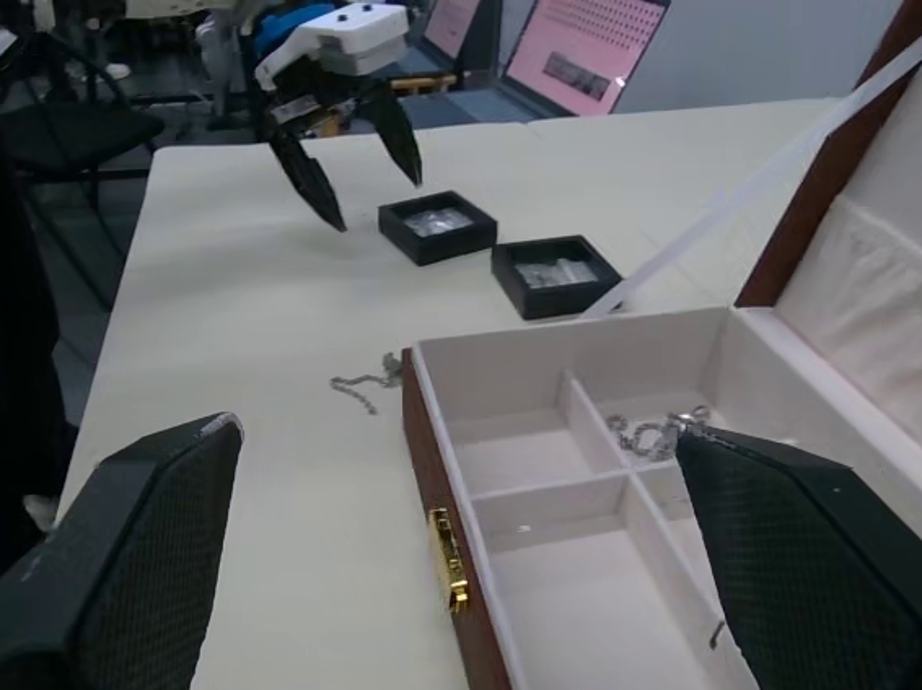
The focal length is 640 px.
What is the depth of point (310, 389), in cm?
36.0
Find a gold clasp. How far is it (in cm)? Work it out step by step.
Location: (442, 541)
Edges: (437, 508), (460, 611)
Span in the image = √((460 - 437)² + (611 - 508)²) = 106 px
Actual span ≈ 3.7 cm
Distance = focal length × actual span / span in the image = 640 × 3.7 / 106 = 22.3 cm
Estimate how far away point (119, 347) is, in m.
0.392
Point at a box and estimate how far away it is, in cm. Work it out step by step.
Location: (429, 248)
Edges: (388, 239), (488, 216)
Span in the image = √((488 - 388)² + (239 - 216)²) = 103 px
Actual span ≈ 7.8 cm
Distance = focal length × actual span / span in the image = 640 × 7.8 / 103 = 48.5 cm
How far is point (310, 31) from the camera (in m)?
0.377
